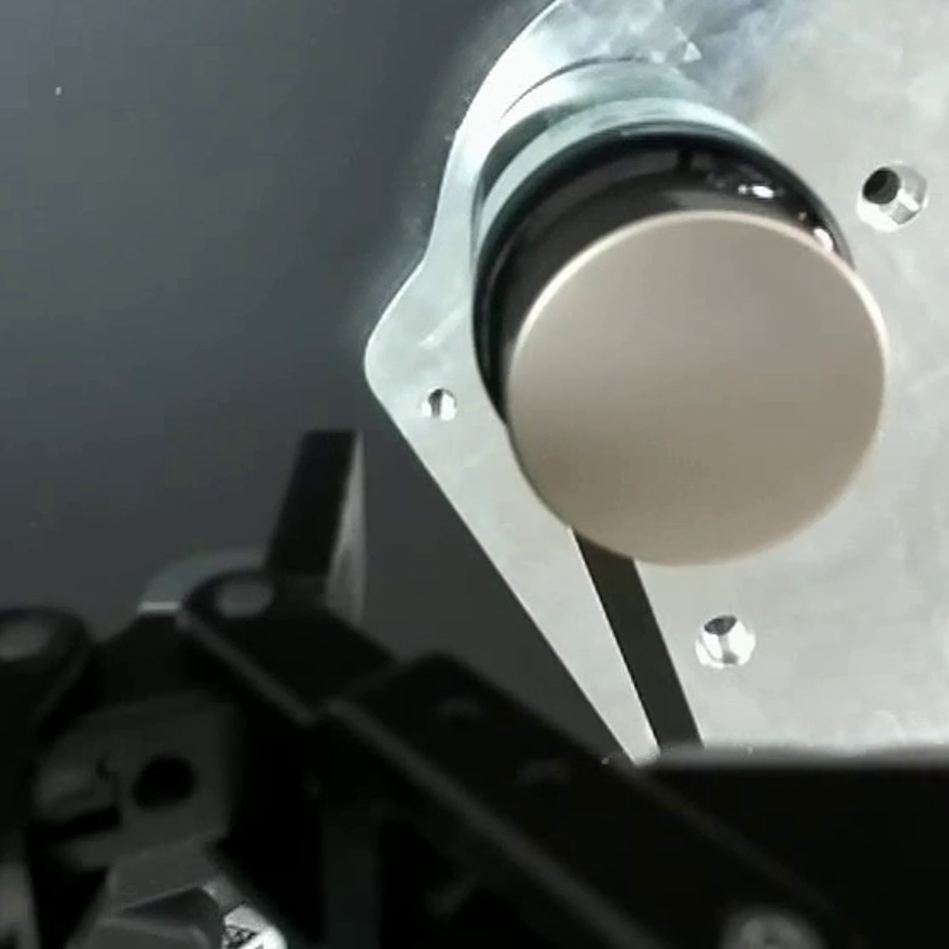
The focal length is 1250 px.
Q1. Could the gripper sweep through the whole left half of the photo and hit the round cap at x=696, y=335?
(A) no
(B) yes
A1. A

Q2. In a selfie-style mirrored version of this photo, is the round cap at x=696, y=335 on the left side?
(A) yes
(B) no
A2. A

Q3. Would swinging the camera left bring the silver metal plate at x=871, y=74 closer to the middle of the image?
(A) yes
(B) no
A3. B

